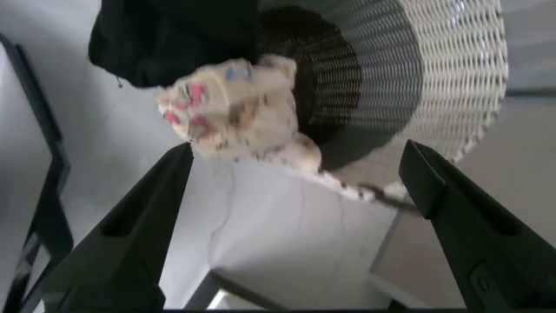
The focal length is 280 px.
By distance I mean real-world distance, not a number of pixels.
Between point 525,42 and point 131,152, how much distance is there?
1.42m

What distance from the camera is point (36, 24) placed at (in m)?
0.51

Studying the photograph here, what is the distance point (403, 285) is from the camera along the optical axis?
92.0 cm

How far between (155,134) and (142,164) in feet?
0.24

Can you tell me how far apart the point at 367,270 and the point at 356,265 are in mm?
61

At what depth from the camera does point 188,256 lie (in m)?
0.70

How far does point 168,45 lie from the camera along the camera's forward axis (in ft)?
0.74

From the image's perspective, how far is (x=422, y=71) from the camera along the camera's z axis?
1.865 feet

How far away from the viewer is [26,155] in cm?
53.3

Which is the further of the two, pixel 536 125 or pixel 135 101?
pixel 536 125

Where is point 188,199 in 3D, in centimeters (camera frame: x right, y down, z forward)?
(-21.2, 10.3, 68.2)

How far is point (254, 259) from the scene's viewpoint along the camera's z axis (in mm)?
792

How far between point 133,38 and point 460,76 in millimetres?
550

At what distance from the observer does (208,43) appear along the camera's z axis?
0.745ft

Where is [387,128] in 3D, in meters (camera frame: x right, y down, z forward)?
(0.230, -0.060, 0.582)

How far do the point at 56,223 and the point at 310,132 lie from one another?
0.60 meters

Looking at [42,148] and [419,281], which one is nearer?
[42,148]

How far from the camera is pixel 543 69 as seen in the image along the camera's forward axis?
108.2 centimetres

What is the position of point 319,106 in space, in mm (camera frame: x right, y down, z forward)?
(114, -134, 747)

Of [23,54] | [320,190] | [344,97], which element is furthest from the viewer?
[320,190]

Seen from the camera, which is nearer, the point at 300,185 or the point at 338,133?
the point at 338,133

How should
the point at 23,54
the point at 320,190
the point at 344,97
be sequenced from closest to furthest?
the point at 23,54
the point at 344,97
the point at 320,190

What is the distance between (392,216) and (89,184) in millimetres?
958
